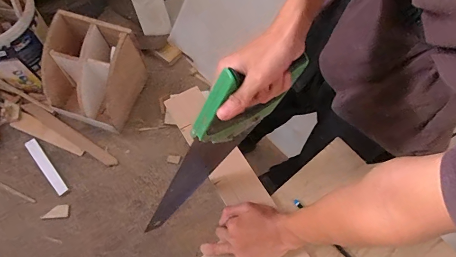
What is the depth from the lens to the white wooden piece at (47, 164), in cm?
135.0
